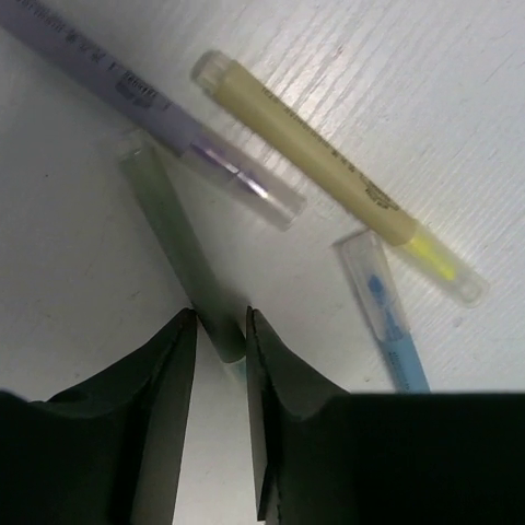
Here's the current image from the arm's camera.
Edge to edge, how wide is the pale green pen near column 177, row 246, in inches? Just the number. 0.4
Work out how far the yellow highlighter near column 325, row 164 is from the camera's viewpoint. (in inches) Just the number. 5.0
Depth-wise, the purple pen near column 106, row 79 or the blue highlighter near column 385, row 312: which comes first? purple pen
